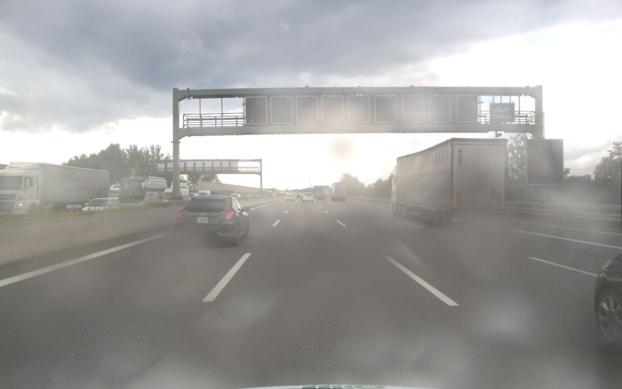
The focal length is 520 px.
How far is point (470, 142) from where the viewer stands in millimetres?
22618

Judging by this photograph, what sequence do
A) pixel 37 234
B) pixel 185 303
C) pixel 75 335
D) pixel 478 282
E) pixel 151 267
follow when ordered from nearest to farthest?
pixel 75 335
pixel 185 303
pixel 478 282
pixel 151 267
pixel 37 234

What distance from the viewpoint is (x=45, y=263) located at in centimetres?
1135

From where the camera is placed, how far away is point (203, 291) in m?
8.28

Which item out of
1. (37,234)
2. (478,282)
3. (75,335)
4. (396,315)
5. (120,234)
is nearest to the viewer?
(75,335)

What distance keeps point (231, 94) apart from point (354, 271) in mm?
27425

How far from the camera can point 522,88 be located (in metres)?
36.5

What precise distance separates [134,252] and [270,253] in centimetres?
355

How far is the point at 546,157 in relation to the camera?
3594 centimetres

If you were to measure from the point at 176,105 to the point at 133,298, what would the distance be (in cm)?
2979

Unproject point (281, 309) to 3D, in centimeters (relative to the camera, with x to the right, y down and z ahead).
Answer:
(-47, 151, 702)

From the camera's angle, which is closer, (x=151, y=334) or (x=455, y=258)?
(x=151, y=334)

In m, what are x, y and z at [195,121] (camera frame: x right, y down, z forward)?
(-8.62, -4.77, 37.45)

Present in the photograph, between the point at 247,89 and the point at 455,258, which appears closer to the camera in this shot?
the point at 455,258

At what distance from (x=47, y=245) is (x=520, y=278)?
35.5ft

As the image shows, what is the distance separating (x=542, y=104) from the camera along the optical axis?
36598 mm

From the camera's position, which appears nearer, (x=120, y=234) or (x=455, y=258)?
(x=455, y=258)

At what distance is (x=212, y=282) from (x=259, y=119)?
2763 centimetres

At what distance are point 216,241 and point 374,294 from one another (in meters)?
5.98

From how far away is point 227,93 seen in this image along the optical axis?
35.9 m

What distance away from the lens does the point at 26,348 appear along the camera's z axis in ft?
17.2

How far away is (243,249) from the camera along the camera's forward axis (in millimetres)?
14532

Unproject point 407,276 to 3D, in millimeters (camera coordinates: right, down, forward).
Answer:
(1751, 1555, 10002)
